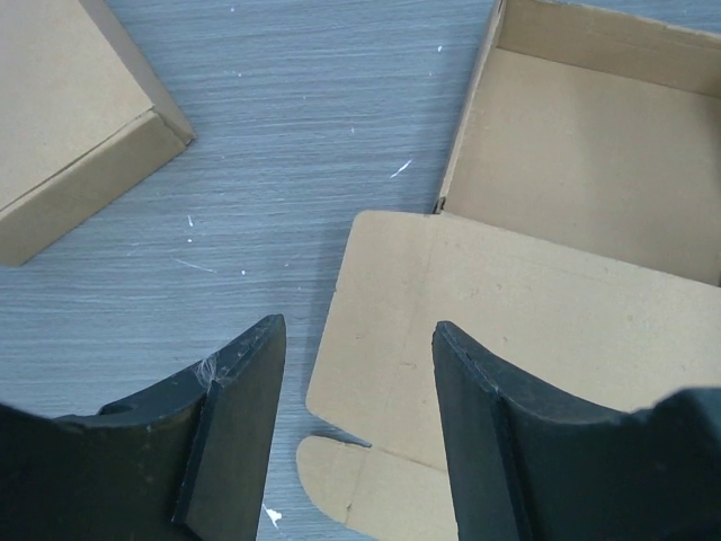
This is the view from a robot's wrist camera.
> Along the approach vector, what's the offset from the TCP to the box seen at [91, 121]? No need to be exact.
About 22 cm.
> Where's the box seen at [91, 121] relative to the claw, left or right?
Left.
